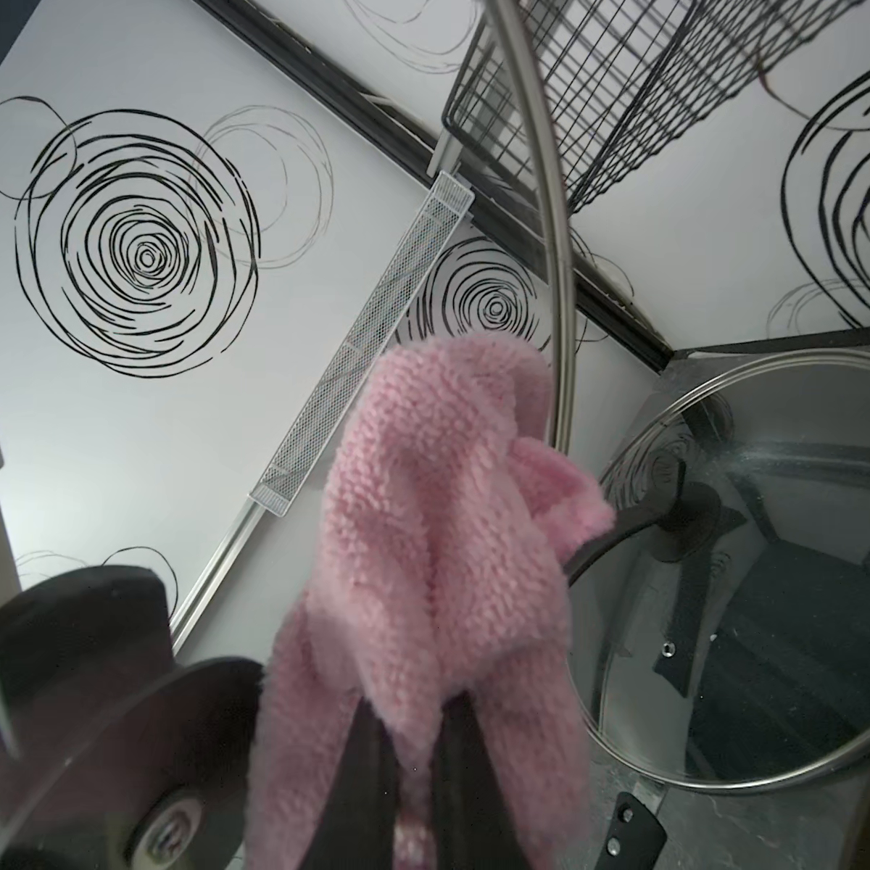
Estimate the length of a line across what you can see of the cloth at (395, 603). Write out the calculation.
Physical size ≈ 4.9 cm
Edge pixels: (301, 594), (569, 621)
Apparent size = √((569 − 301)² + (621 − 594)²) = 269 px
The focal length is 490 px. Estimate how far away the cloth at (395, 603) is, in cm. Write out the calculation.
Depth = focal length × physical size ÷ apparent size = 490 × 4.9 ÷ 269 = 8.9 cm
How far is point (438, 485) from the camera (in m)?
0.092
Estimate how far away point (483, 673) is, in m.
0.084
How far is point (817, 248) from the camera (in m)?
0.442
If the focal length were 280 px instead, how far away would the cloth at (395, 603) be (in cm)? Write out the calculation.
Depth = focal length × physical size ÷ apparent size = 280 × 4.9 ÷ 269 = 5.1 cm
